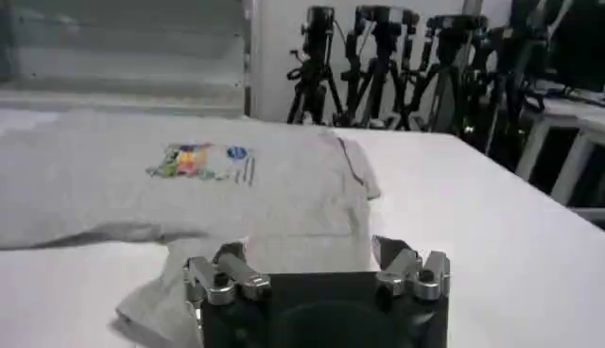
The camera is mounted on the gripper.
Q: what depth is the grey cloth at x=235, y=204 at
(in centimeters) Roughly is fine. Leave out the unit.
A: 37
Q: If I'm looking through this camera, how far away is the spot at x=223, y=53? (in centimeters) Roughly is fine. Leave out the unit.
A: 130
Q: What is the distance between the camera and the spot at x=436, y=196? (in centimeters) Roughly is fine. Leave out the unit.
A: 43
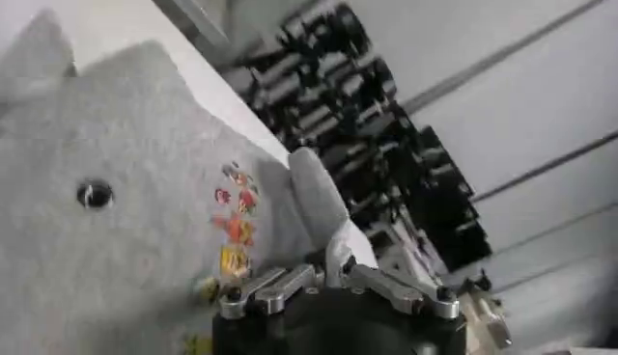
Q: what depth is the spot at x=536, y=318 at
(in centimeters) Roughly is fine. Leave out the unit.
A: 365
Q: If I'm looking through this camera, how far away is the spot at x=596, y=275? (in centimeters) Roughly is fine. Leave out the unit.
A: 333
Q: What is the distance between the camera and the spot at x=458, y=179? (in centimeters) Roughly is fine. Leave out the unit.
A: 168
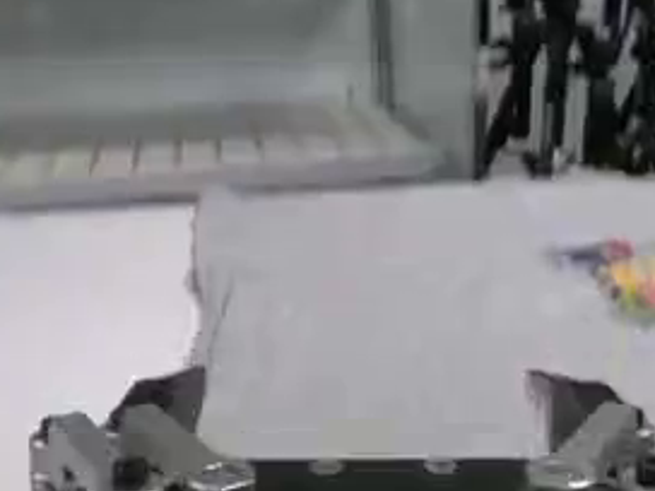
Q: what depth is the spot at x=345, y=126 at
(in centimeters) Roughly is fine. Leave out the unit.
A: 127
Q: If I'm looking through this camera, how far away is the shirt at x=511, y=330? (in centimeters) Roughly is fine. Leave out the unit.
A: 49
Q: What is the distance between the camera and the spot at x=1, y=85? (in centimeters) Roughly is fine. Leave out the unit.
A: 133
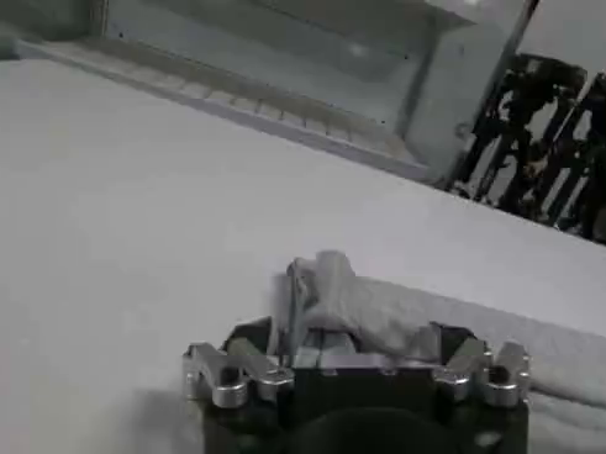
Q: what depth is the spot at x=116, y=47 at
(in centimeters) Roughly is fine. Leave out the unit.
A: 109
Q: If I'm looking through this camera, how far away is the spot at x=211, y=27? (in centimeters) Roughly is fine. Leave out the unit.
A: 117
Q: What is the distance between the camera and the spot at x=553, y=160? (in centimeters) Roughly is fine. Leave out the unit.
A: 107
